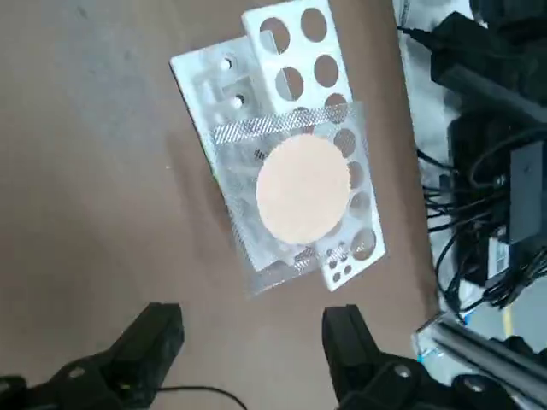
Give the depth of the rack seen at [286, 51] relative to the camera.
22.5 centimetres, roughly.
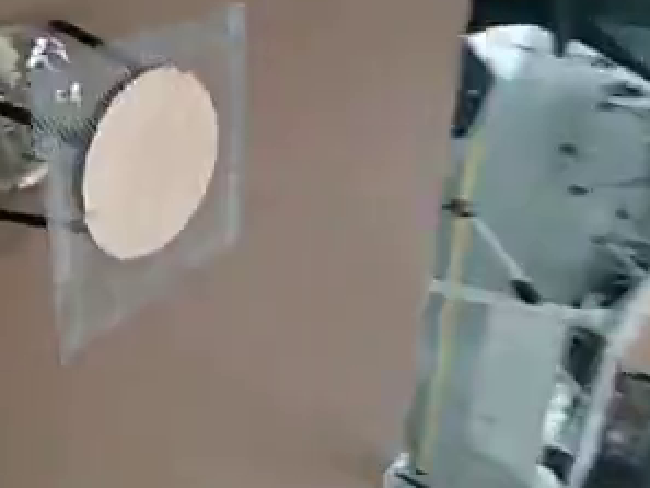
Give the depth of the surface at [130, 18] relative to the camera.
48.8 centimetres, roughly.
